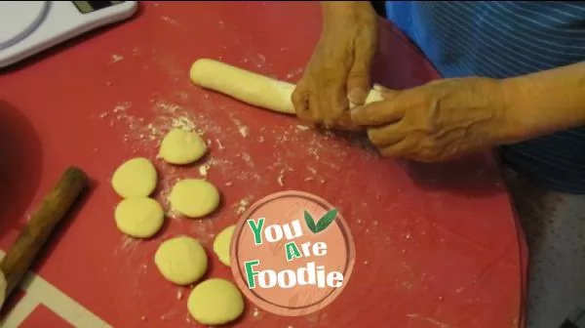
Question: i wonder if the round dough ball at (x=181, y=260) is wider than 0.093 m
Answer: No.

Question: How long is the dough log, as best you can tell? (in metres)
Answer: Roughly 0.207 m.

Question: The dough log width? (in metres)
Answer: Roughly 0.032 m.

